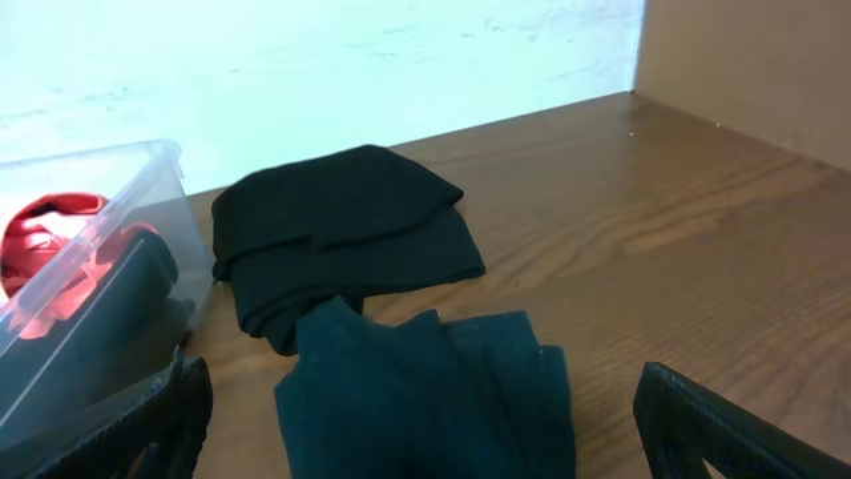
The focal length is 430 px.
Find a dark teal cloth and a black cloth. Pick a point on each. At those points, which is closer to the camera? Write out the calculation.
Dark teal cloth: at (426, 391), depth: about 24.0 cm
Black cloth: at (338, 228), depth: about 37.3 cm
Depths: 24.0 < 37.3
Closer to the camera: dark teal cloth
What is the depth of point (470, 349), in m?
0.272
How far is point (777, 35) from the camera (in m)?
0.451
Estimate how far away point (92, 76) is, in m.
0.446
